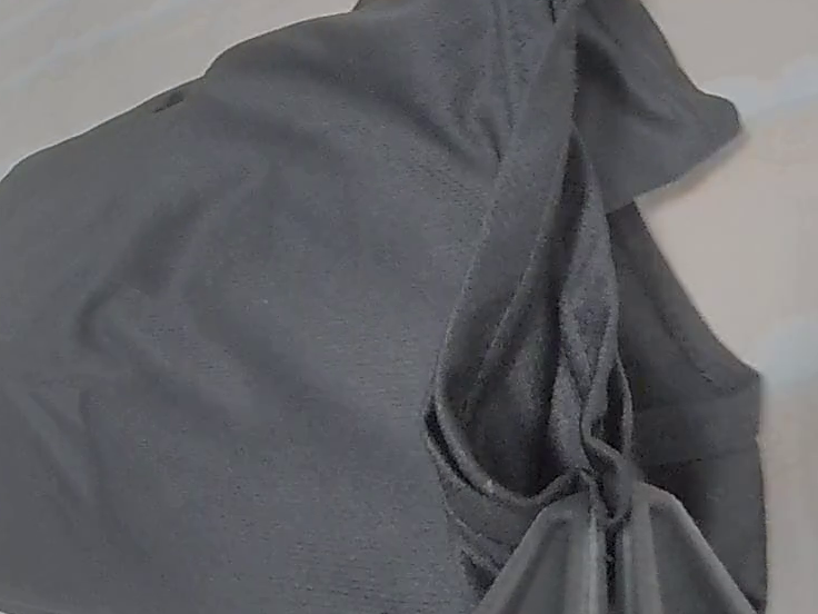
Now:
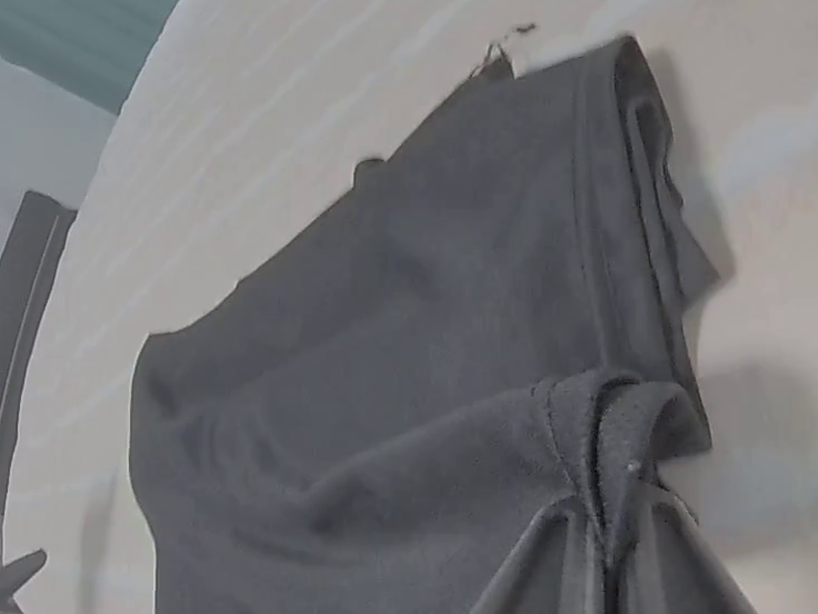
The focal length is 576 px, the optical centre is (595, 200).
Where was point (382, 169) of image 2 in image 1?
[404, 3]
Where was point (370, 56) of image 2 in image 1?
out of view
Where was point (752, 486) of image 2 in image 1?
[806, 343]
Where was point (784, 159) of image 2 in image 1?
out of view
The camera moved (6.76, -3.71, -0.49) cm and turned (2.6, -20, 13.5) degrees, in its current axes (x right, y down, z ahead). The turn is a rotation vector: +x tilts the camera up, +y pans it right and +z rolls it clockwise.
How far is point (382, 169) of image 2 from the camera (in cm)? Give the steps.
Same point in image 1: (404, 3)
Lens distortion: too large to triangulate
Estimated depth ≈ 20.3 cm
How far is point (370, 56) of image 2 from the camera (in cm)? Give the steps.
Same point in image 1: out of view, so can't triangulate
Estimated depth ≈ 29.8 cm
